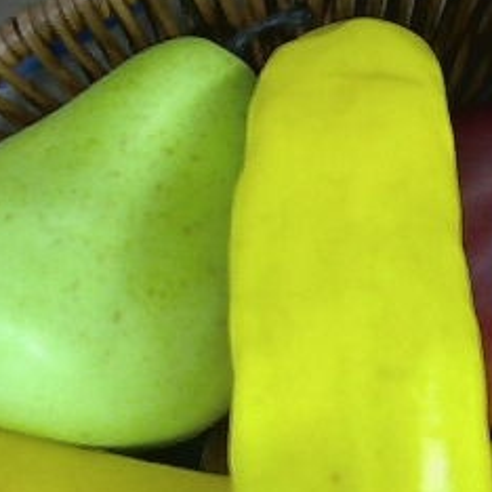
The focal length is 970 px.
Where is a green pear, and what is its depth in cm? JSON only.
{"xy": [57, 278], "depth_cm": 17.7}
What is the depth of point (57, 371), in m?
0.179
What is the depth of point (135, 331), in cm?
17.8
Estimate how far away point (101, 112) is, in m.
0.189
